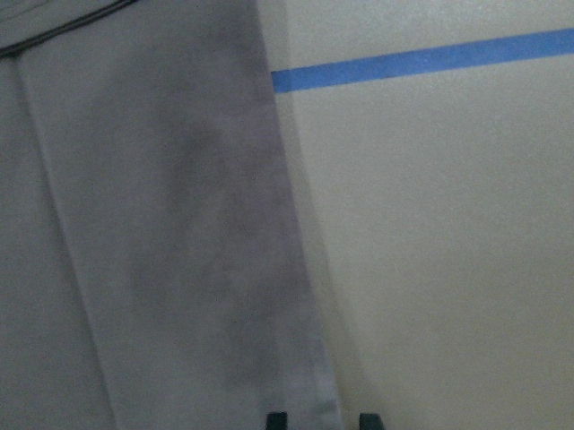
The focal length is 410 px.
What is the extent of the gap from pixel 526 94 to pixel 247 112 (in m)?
0.112

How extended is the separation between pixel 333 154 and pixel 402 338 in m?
0.082

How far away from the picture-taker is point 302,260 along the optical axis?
0.582 feet

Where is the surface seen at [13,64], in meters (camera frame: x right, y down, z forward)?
(-0.139, -0.075, 0.208)

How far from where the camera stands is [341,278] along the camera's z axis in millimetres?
176

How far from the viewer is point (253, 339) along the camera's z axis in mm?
182

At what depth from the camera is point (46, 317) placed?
20.3 cm

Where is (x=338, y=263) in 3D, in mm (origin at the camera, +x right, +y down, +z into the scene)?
(21, 21, 176)

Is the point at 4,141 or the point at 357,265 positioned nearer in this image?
the point at 357,265

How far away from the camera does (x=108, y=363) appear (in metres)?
0.195

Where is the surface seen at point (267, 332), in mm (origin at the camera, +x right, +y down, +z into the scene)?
(-9, 52, 181)

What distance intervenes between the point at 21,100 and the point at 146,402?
0.527 feet

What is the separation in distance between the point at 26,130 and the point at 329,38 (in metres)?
0.154

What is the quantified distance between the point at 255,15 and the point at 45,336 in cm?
18.1

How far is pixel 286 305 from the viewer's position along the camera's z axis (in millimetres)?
179

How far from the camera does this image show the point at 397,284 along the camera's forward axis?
171 millimetres

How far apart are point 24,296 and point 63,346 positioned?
3.2 cm

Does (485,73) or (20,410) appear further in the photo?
(20,410)

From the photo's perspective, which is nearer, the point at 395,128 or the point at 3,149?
the point at 395,128

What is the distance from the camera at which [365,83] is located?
0.175m

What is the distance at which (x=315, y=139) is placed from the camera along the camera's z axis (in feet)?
0.586
